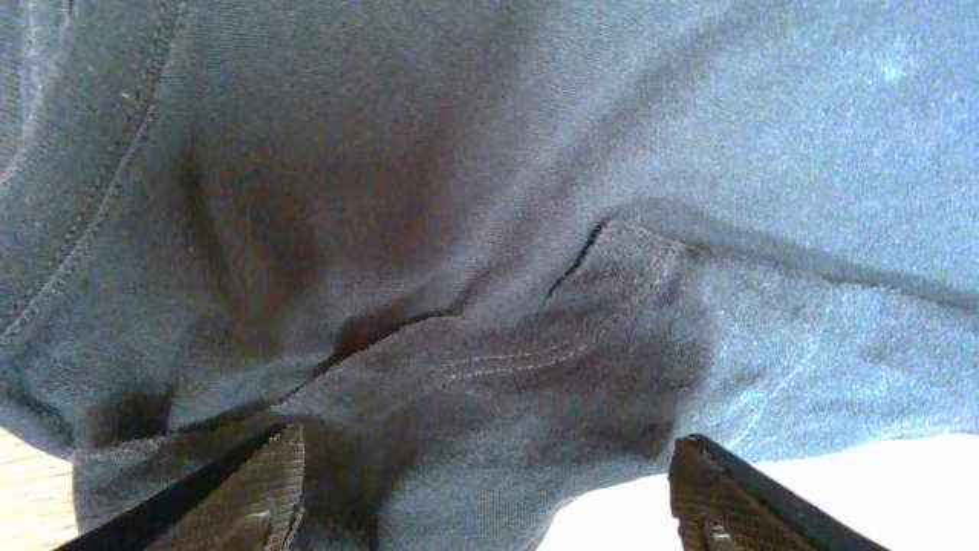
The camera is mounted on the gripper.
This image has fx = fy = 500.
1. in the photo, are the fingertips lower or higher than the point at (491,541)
higher
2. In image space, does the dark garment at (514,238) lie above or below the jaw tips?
above
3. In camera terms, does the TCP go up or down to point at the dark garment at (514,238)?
up
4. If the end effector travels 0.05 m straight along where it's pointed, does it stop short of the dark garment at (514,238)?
no
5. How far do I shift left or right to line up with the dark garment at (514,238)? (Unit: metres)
0.006 m to the right
